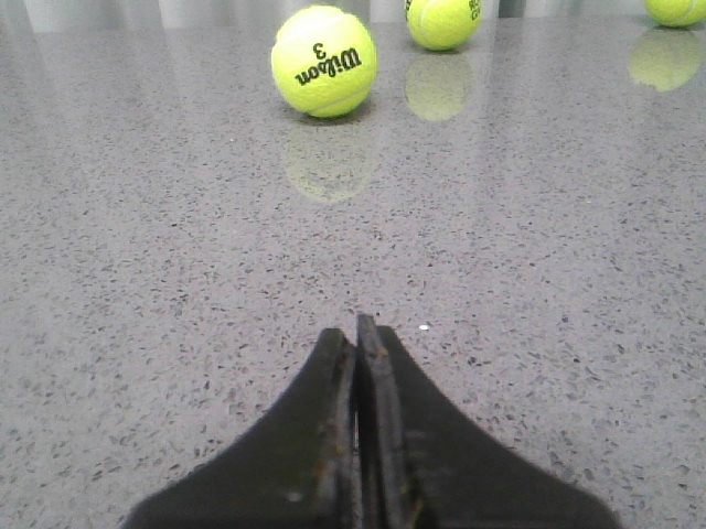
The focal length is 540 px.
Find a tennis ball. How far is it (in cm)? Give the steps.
Position in the image: (324, 55)
Edges: (271, 61), (376, 61)
Apparent size = 376 - 271 = 105 px
Physical size ≈ 6.6 cm
Distance from the camera = focal length × physical size / apparent size = 540 × 6.6 / 105 = 33.9 cm
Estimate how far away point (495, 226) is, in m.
0.247
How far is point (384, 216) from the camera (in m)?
0.258
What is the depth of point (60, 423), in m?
0.165
